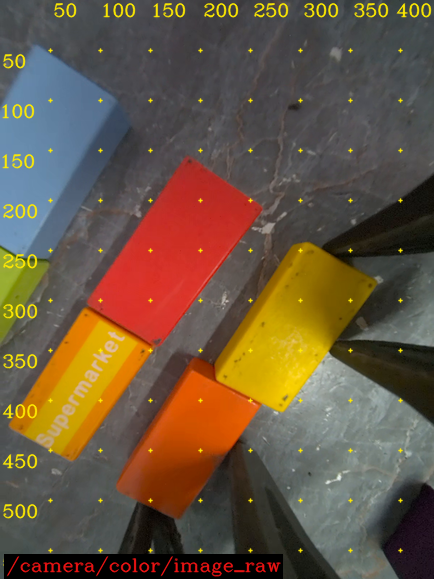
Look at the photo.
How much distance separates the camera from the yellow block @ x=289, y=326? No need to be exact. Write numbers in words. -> Ninety millimetres
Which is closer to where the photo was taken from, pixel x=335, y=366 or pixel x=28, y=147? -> Pixel x=28, y=147
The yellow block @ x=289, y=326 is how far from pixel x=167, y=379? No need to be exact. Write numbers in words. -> Fifty-four millimetres
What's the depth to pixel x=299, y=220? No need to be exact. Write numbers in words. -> Ninety-eight millimetres
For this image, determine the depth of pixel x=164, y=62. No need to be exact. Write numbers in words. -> Ninety-one millimetres
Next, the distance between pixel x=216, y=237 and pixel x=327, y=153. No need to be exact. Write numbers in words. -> Fifty-three millimetres
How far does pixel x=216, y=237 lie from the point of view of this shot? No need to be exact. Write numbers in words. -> Eighty-four millimetres
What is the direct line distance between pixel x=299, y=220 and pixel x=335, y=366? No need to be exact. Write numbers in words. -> Sixty-two millimetres
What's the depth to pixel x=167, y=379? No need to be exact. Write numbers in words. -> One hundred three millimetres
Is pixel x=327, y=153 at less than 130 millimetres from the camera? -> Yes
